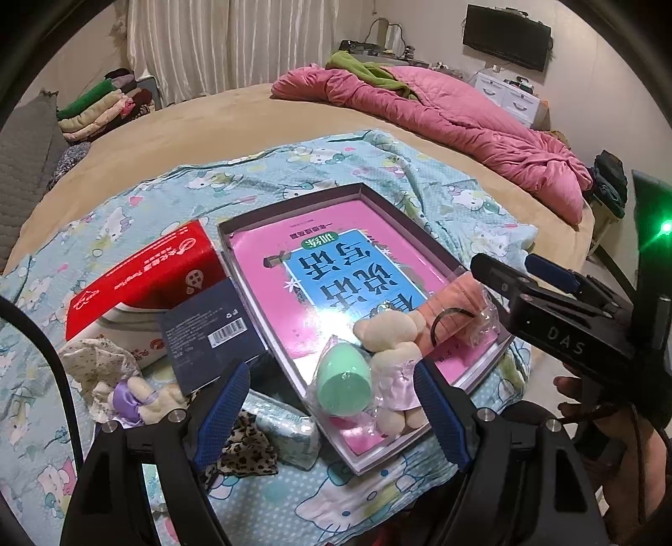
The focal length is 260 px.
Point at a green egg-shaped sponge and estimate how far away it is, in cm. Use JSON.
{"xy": [344, 381], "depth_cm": 16.7}
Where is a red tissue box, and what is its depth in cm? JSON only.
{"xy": [142, 281], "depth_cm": 17.0}
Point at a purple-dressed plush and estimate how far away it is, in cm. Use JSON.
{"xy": [134, 399], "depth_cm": 15.4}
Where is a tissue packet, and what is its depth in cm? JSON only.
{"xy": [286, 424], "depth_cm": 15.0}
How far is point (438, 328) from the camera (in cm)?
21.3
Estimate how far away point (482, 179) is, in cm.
49.4
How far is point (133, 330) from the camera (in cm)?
17.4
